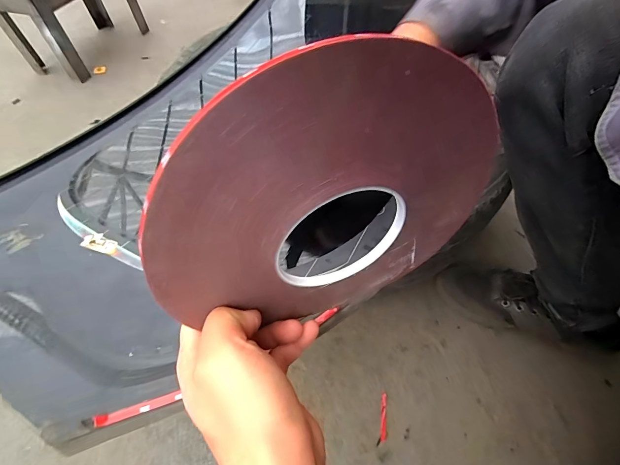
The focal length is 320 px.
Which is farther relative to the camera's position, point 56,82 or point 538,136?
point 56,82

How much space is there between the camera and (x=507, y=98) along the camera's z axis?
281mm

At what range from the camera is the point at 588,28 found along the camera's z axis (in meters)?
0.221

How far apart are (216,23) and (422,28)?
1091 millimetres

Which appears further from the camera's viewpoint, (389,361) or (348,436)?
(389,361)

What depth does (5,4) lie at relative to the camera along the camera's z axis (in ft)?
2.417

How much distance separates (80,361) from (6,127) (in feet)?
2.920

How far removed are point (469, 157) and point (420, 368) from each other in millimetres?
399

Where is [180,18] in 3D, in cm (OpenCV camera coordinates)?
(-43.0, -70.9, 105.7)

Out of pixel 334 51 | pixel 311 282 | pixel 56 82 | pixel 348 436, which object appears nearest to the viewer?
pixel 334 51

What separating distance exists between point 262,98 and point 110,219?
0.959ft

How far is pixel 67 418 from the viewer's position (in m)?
0.201

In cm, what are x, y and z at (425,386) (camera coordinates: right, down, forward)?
(16.9, 22.6, 46.6)

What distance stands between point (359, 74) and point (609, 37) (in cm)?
22.1

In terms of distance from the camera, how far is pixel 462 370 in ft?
1.572

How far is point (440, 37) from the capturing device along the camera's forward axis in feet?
1.011

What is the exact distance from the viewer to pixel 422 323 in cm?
51.5

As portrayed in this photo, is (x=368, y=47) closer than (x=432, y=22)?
Yes

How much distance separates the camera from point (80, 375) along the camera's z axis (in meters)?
0.223

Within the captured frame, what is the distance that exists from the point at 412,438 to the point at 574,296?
0.907 ft

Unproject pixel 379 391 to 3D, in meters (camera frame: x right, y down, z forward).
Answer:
(0.101, 0.233, 0.466)

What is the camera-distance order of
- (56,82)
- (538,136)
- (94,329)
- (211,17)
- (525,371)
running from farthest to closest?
1. (211,17)
2. (56,82)
3. (525,371)
4. (538,136)
5. (94,329)

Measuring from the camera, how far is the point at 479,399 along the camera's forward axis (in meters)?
0.459
